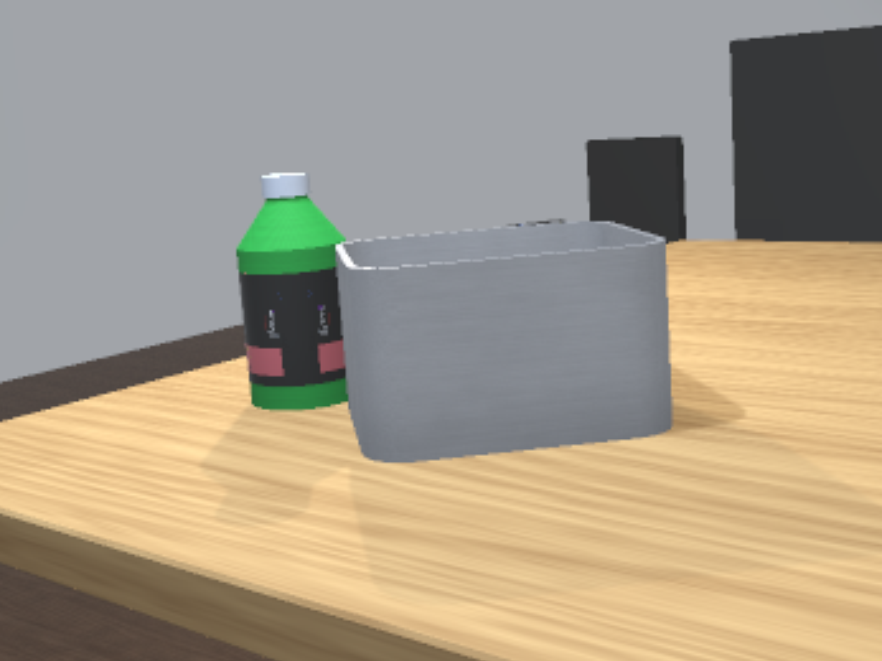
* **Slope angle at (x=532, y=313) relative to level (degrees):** 90
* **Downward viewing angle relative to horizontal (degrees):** 11
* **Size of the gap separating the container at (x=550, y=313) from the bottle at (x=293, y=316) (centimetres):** 1.0
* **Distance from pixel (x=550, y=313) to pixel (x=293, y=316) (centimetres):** 18.5
